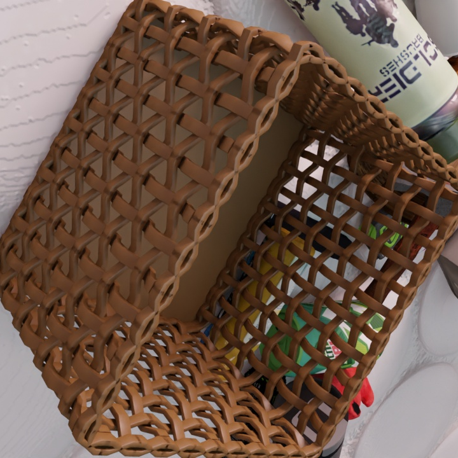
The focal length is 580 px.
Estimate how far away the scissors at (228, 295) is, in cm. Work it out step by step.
Opposite edges: (254, 251), (206, 336)
Physical size across the line of sight ≈ 10.6 cm
Size in pixels = sqrt((254 - 206)^2 + (336 - 251)^2) = 98 px
Depth = focal length * physical size / size in pixels = 580 * 10.6 / 98 = 62.7 cm
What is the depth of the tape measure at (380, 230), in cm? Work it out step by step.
Opposite edges: (406, 222), (377, 259)
Physical size across the line of sight ≈ 5.8 cm
Size in pixels = sqrt((406 - 377)^2 + (259 - 222)^2) = 47 px
Depth = focal length * physical size / size in pixels = 580 * 5.8 / 47 = 71.6 cm
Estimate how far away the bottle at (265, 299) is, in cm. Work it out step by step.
Opposite edges: (288, 230), (217, 349)
Physical size across the line of sight ≈ 14.4 cm
Size in pixels = sqrt((288 - 217)^2 + (349 - 230)^2) = 139 px
Depth = focal length * physical size / size in pixels = 580 * 14.4 / 139 = 60.1 cm
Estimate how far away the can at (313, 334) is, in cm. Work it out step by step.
Opposite edges: (265, 333), (384, 321)
Physical size across the line of sight ≈ 14.1 cm
Size in pixels = sqrt((384 - 265)^2 + (333 - 321)^2) = 120 px
Depth = focal length * physical size / size in pixels = 580 * 14.1 / 120 = 68.2 cm
